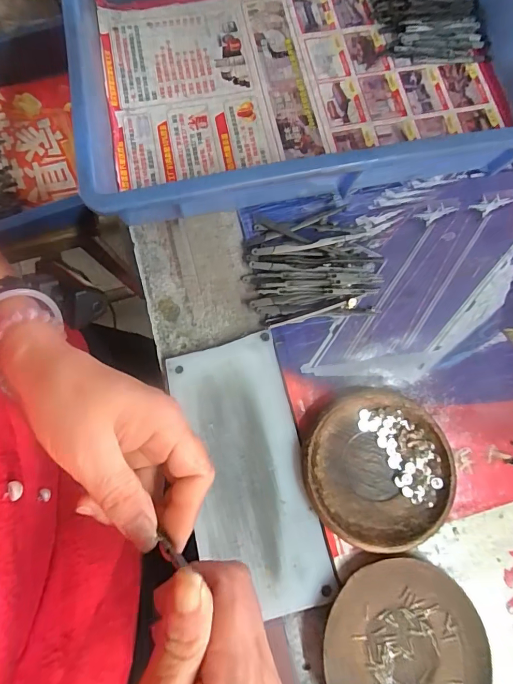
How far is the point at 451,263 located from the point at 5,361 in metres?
0.368

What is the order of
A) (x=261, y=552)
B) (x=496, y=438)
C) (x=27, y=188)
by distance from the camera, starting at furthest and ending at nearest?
(x=27, y=188) → (x=496, y=438) → (x=261, y=552)

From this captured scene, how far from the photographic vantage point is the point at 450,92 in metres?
0.396

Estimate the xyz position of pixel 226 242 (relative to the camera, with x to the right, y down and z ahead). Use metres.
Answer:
(-0.029, -0.095, 0.364)

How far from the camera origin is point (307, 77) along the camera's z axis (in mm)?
385

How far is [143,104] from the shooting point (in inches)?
14.29

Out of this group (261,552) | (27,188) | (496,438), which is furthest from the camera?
(27,188)

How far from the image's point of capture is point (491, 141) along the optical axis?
0.310 metres

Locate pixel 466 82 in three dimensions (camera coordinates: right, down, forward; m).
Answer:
(0.219, -0.275, 0.397)

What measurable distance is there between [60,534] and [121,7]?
0.504m

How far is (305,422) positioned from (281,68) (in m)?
0.345

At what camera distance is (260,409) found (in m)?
0.342

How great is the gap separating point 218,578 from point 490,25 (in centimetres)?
54.8

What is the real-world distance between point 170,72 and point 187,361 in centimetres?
29.4

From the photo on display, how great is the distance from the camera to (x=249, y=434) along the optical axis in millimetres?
339

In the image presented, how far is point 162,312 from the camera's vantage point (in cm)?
35.2

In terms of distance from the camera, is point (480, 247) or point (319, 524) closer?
point (319, 524)

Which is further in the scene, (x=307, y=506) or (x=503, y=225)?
(x=503, y=225)

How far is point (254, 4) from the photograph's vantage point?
1.256 feet

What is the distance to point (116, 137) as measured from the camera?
0.351m

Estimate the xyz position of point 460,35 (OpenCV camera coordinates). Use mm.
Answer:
(214, -324, 388)

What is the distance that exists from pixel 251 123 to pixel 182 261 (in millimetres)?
154

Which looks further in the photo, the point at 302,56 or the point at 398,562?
the point at 302,56
